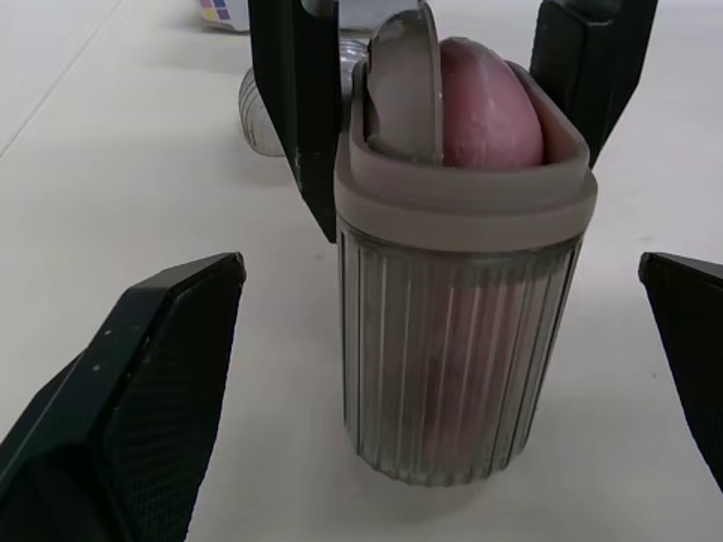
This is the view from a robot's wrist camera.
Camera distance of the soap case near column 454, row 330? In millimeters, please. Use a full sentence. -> The soap case near column 454, row 330 sits 101 millimeters from the camera.
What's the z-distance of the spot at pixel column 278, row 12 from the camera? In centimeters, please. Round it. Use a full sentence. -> The z-distance from the camera to the spot at pixel column 278, row 12 is 10 centimeters.
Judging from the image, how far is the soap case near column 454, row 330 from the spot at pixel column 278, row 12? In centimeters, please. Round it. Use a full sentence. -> The vector from the soap case near column 454, row 330 to the spot at pixel column 278, row 12 has a length of 6 centimeters.
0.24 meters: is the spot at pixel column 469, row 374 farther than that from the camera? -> No.
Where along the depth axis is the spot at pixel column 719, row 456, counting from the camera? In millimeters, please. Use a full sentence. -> The spot at pixel column 719, row 456 sits 79 millimeters from the camera.
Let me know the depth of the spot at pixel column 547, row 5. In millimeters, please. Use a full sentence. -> The distance from the camera to the spot at pixel column 547, row 5 is 116 millimeters.
